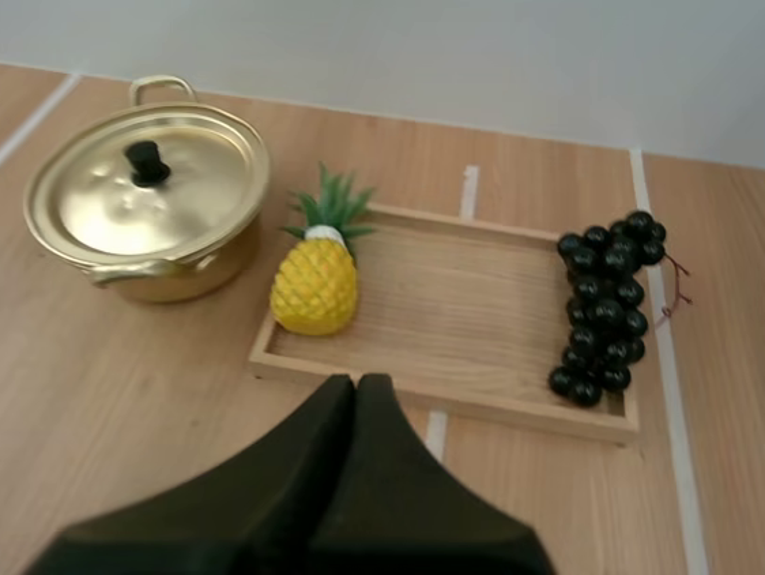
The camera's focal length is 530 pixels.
**Question:** Is the gold lid too wide to go between the gripper's fingers at their full opening of 100 mm?
**Answer:** yep

**Question:** The wooden tray at (462, 316) remains still. In the picture, must the gold lid travel down or up to get to it?
**Answer:** down

**Question:** Left or right: which way does the gold lid travel to reach the pineapple in this shot?
**Answer:** right

**Question:** To put the wooden tray at (462, 316) where the pineapple is, should it go right or left in the photo?
**Answer:** left

**Question:** As the frame is displayed, does the gold lid sit down or up from the pineapple?
**Answer:** up

